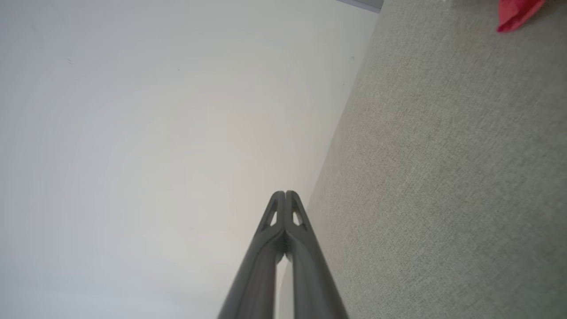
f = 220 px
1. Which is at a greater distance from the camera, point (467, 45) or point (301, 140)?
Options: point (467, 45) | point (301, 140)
point (301, 140)
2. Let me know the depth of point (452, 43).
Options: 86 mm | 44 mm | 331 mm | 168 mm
168 mm
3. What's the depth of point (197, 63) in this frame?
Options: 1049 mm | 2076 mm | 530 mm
530 mm
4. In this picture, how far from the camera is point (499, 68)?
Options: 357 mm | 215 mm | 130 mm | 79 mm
130 mm
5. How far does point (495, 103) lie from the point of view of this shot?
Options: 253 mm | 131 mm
131 mm
